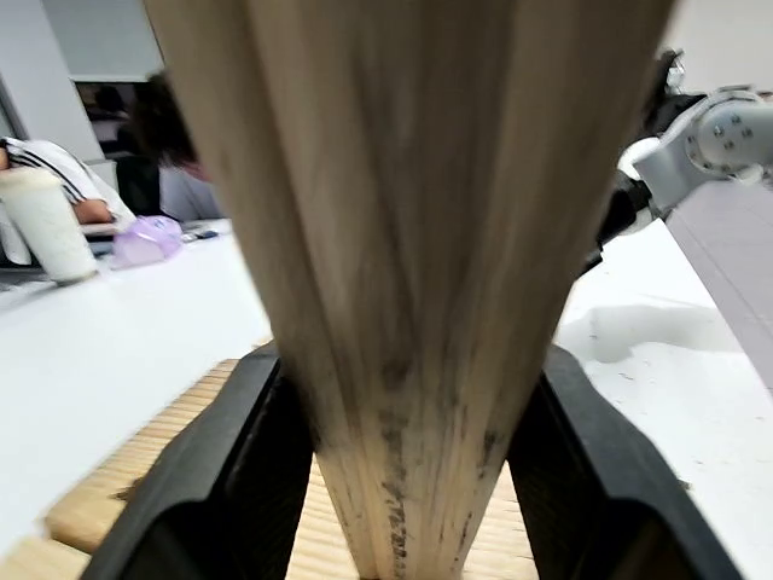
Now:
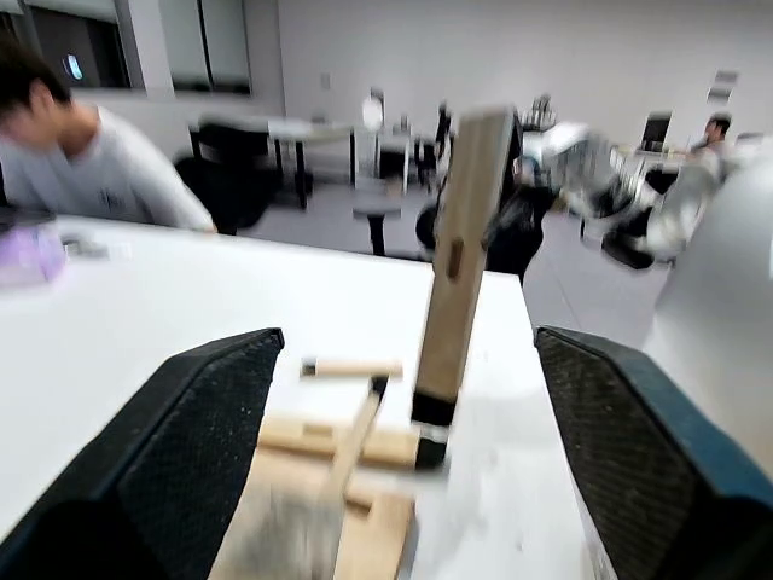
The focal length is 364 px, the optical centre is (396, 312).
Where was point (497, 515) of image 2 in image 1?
[654, 427]
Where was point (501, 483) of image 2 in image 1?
[658, 392]
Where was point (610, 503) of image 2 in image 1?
on the gripper
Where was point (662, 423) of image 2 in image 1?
on the gripper
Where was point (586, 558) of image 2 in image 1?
out of view
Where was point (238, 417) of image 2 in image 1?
on the gripper
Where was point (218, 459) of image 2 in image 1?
on the gripper
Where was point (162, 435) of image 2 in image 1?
on the gripper
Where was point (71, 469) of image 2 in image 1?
on the gripper
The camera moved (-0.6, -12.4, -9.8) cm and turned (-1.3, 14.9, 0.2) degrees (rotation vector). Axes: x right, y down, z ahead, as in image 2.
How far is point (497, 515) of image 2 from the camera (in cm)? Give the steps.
In image 1: (654, 427)
Lens distortion: small
Without the rotation = (654, 427) rotated by (1.3, -14.9, -0.2) degrees = (531, 403)
Shift in y = 403 - 515 = -112 px
Pixels from centre = 403 - 312 = 91 px
Depth = (focal length × move down - pixels from centre × move ahead) / shift = (364 × (-12.4) - 91 × (-9.8)) / (-112) = (-4513.6 - (-891.8)) / (-112) = -3621.8 / (-112) = 32.3 cm
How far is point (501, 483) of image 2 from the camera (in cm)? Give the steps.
In image 1: (658, 392)
Lens distortion: small
Without the rotation = (658, 392) rotated by (1.3, -14.9, -0.2) degrees = (534, 373)
Shift in y = 373 - 483 = -110 px
Pixels from centre = 373 - 312 = 61 px
Depth = (focal length × move down - pixels from centre × move ahead) / shift = (364 × (-12.4) - 61 × (-9.8)) / (-110) = (-4513.6 - (-597.8)) / (-110) = -3915.8 / (-110) = 35.6 cm
